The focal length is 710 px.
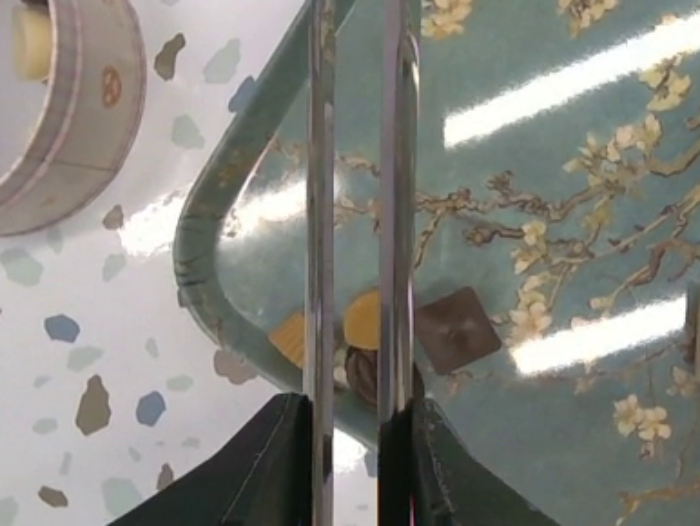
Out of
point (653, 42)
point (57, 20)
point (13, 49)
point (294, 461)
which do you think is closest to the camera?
point (294, 461)

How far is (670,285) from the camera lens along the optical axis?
0.27 m

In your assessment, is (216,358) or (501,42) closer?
(501,42)

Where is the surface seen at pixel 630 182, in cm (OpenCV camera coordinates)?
(10.7, -3.1, 26.5)

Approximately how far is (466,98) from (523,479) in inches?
6.04

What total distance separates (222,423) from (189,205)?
9.3 cm

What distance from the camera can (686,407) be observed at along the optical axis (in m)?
0.27

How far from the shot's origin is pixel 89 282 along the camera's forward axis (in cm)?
30.6

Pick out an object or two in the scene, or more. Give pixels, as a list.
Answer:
- tweezers [321, 160]

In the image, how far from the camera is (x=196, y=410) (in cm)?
30.2

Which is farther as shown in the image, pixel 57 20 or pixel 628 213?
pixel 628 213

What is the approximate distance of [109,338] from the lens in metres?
0.31

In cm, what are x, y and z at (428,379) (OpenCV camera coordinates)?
(3.2, 4.7, 28.3)

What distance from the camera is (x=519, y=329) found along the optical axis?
27.5 centimetres

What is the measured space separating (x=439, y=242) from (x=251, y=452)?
181 millimetres

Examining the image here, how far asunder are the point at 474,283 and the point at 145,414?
15.0 cm

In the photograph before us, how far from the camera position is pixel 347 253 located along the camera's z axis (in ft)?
0.93

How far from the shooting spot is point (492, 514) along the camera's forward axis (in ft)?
0.27
